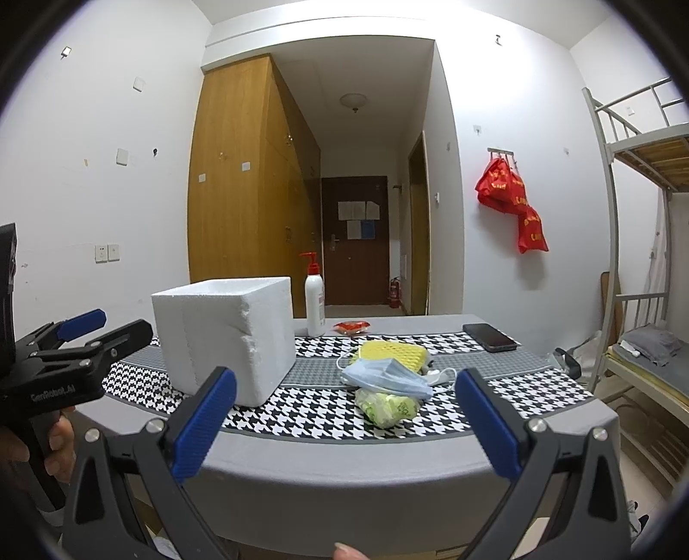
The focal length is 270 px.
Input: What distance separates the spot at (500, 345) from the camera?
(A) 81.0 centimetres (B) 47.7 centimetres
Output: (B)
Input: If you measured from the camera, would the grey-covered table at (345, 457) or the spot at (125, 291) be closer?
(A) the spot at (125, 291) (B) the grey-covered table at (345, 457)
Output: (B)
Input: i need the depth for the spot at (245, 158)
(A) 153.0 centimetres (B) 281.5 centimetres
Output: (A)
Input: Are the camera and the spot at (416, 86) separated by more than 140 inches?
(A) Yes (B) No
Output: (B)
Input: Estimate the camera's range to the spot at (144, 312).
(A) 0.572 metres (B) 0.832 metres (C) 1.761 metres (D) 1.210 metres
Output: (D)
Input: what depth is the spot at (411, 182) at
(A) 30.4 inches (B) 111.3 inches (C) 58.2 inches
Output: (B)
